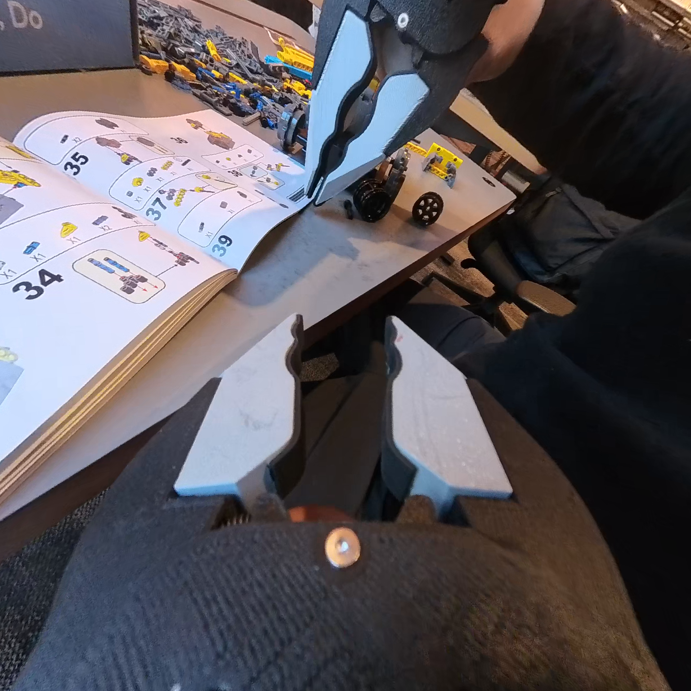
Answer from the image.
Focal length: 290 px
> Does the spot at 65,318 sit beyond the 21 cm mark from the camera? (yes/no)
no
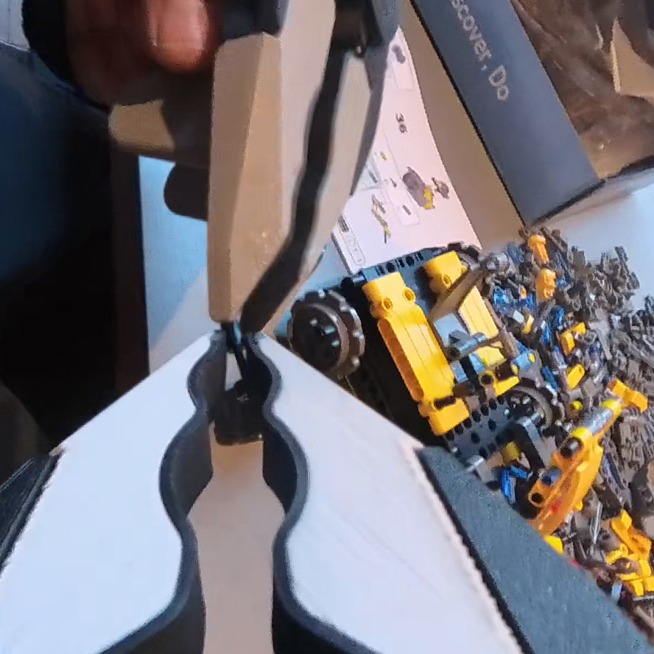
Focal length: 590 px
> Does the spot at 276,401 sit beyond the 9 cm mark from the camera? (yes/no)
yes
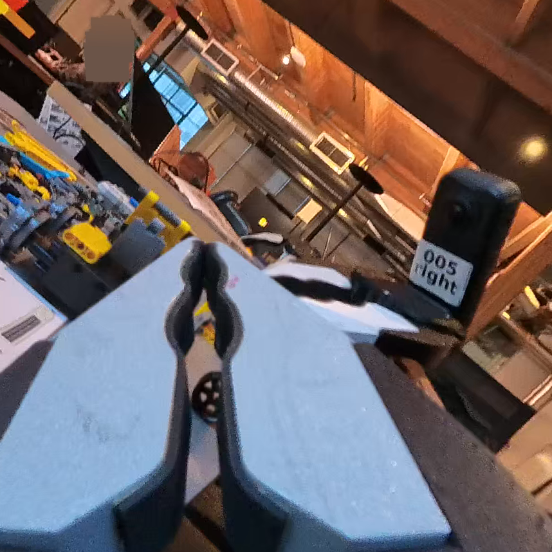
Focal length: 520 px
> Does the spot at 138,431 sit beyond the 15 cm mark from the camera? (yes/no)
no
